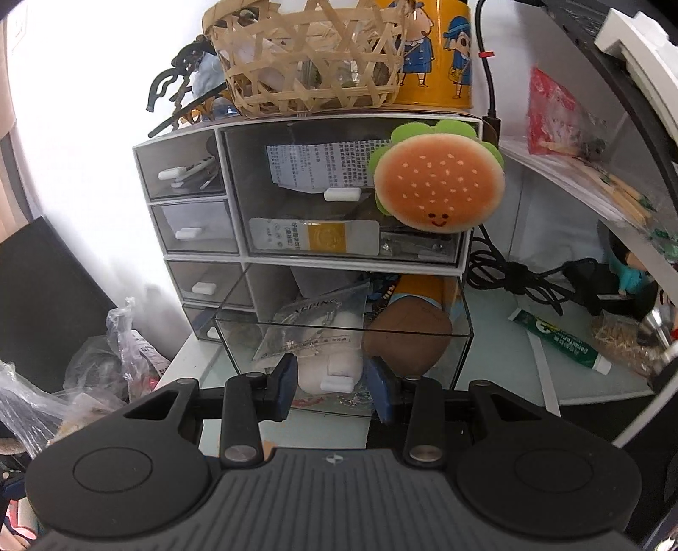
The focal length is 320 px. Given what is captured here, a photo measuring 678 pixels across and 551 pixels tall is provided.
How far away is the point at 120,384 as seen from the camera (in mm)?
470

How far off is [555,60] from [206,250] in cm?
35.6

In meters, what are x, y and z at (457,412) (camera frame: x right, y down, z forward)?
(0.034, 0.035, 0.078)

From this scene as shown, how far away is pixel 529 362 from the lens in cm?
22.6

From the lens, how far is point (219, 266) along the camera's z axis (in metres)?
0.219

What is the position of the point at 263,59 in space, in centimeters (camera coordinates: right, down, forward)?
(-3.3, -10.2, 11.2)

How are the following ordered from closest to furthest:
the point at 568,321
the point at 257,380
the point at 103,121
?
the point at 257,380
the point at 568,321
the point at 103,121

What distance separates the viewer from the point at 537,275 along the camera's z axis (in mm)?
273

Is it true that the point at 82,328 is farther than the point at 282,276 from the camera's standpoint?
Yes

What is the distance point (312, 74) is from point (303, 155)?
0.176 ft

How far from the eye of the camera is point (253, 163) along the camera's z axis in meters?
0.175

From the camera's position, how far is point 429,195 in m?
0.131

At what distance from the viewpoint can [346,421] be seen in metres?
0.207

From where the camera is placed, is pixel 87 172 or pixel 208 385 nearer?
pixel 208 385

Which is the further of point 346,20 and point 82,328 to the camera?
point 82,328

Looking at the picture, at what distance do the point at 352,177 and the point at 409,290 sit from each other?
0.082 metres

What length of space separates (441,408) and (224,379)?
0.211 m

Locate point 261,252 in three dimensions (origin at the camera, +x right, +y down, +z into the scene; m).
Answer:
(-0.050, -0.023, 0.206)

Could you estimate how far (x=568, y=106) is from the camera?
14.1 cm

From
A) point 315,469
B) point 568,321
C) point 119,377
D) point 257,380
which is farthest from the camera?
point 119,377

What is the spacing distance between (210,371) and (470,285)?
0.877ft

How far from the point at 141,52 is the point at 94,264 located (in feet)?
1.424

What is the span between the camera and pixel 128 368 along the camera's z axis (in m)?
0.397
